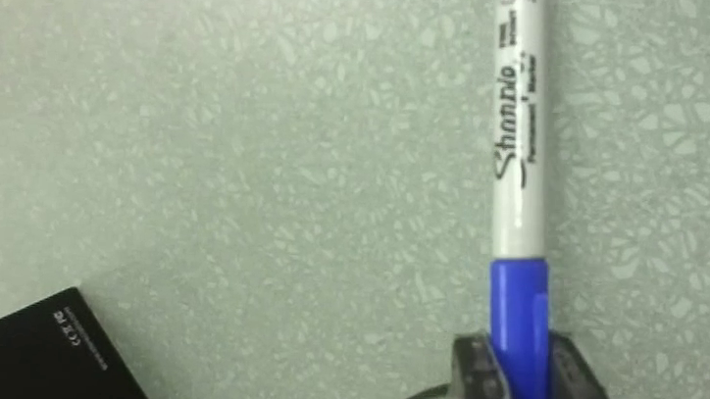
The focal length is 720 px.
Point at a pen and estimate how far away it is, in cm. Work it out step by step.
Location: (521, 137)
Edge pixels: (492, 201), (545, 201)
Apparent span = 545 - 492 = 53 px
True span: about 1.2 cm
Depth = focal length * true span / apparent span = 720 * 1.2 / 53 = 16.3 cm
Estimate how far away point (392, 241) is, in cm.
25.0
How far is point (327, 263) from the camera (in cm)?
27.2
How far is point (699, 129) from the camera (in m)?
0.182
